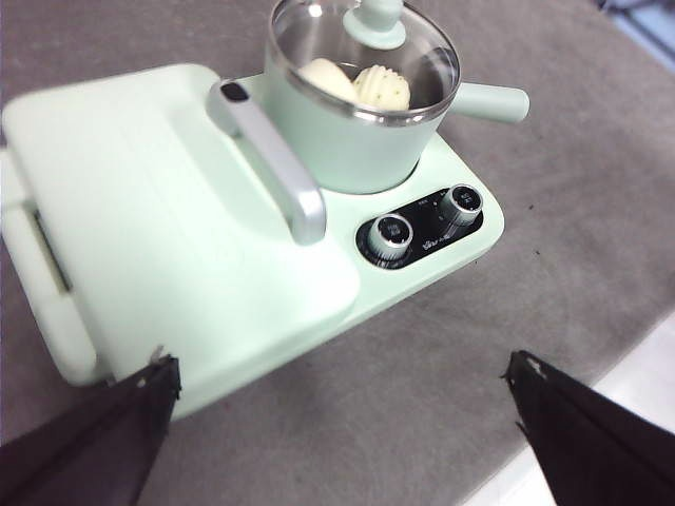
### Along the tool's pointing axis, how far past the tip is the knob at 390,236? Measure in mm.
248 millimeters.

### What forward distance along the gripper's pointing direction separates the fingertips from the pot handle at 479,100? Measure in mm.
About 344 millimeters along the axis.

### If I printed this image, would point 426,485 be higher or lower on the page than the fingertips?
Point 426,485 is lower in the image.

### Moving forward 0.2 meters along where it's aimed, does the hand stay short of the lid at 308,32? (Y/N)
Y.

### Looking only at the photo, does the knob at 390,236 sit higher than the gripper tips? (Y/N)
Y.

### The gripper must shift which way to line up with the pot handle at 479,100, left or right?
It's right for the pot handle at 479,100.

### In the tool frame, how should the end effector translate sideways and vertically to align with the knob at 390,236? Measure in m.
You'd move 0.034 meters right and 0.047 meters down.

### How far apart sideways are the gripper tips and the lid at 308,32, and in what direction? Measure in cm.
Looks like 3.1 centimeters left.

